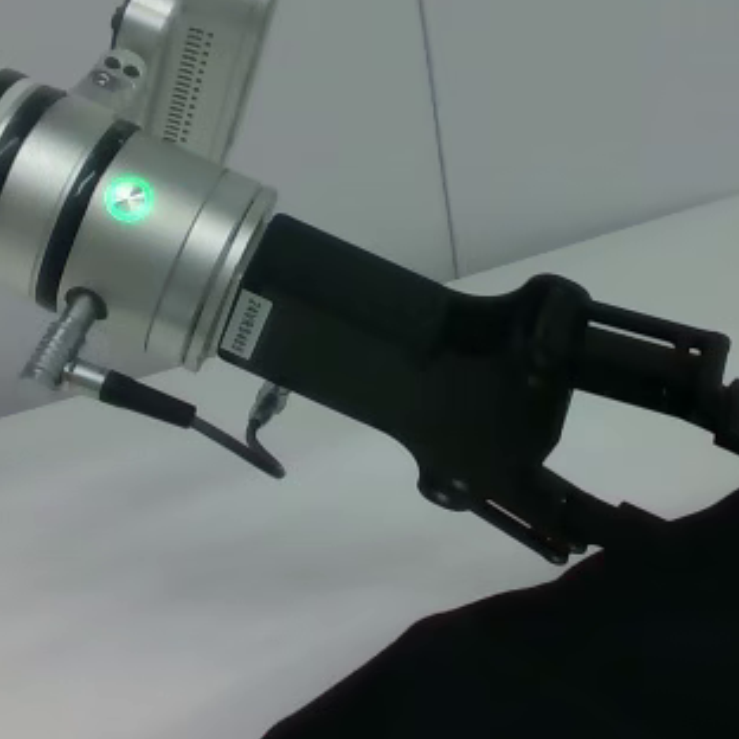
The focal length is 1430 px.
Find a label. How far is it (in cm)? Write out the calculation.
Position in the image: (252, 311)
Edge pixels: (234, 354), (257, 296)
Size in pixels = sqrt((257 - 234)^2 + (354 - 296)^2) = 62 px
True size ≈ 1.9 cm
Distance from the camera = focal length * true size / size in pixels = 1430 * 1.9 / 62 = 43.8 cm
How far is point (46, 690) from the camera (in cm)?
43.9
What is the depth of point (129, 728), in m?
0.41
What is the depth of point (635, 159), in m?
1.15
